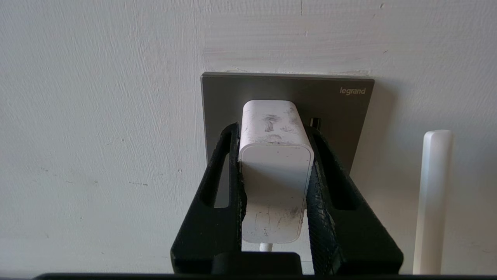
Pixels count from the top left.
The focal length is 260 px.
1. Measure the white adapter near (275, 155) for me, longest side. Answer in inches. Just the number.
3
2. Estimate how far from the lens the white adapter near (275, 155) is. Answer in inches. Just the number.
4
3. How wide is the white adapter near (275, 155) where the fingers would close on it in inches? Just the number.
1
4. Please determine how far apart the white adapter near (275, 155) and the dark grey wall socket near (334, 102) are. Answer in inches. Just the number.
2
